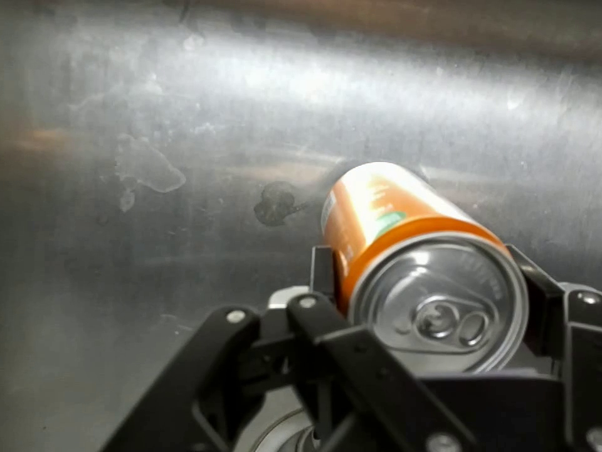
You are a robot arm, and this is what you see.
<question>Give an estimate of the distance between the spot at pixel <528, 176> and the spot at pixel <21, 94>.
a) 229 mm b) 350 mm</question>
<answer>a) 229 mm</answer>
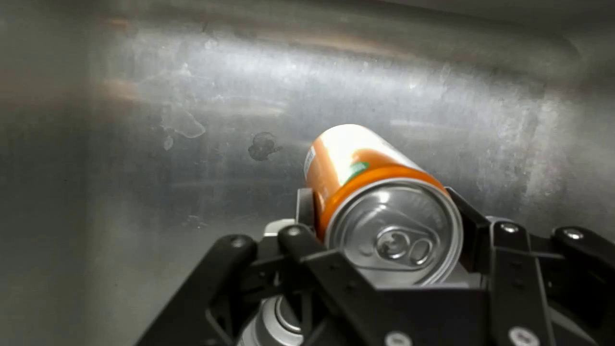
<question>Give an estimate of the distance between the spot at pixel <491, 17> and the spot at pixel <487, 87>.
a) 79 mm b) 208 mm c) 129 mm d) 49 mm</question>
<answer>d) 49 mm</answer>
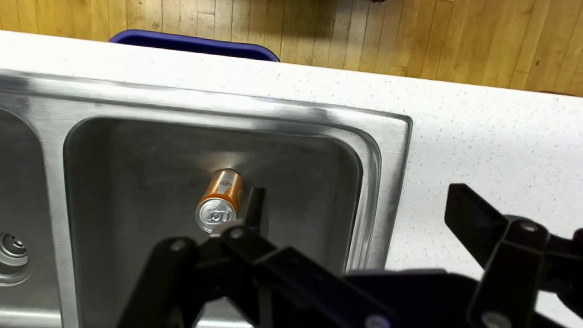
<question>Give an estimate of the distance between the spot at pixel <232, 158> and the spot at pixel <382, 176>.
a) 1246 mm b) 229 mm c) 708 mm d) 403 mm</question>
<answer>b) 229 mm</answer>
